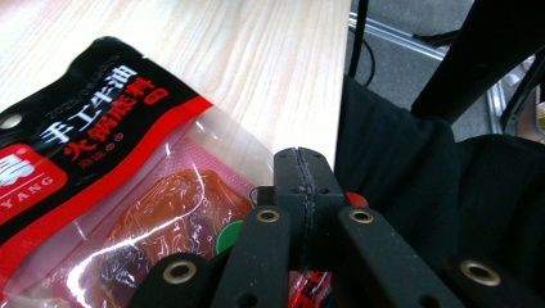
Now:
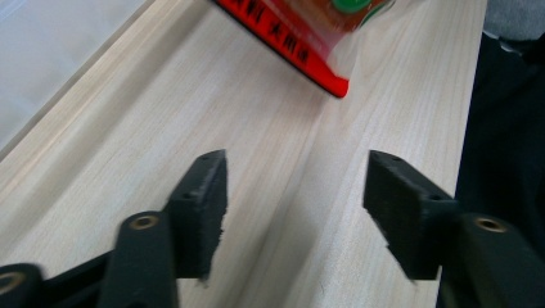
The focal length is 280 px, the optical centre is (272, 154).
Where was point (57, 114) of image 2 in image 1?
out of view
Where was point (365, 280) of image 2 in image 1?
out of view
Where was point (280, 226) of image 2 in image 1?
out of view
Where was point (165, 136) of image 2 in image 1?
out of view
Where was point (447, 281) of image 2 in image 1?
on the gripper
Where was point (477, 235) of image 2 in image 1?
on the gripper
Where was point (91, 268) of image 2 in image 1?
on the gripper
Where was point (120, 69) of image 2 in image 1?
out of view
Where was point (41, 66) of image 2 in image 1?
out of view
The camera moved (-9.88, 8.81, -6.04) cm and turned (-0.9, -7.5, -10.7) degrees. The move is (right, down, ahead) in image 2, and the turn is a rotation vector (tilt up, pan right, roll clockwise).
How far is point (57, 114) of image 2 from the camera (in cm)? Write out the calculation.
Match in image 1: out of view, so can't triangulate
Depth by eye ≈ 13.3 cm
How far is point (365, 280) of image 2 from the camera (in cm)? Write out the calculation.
Match in image 1: out of view, so can't triangulate
Depth by eye ≈ 12.9 cm
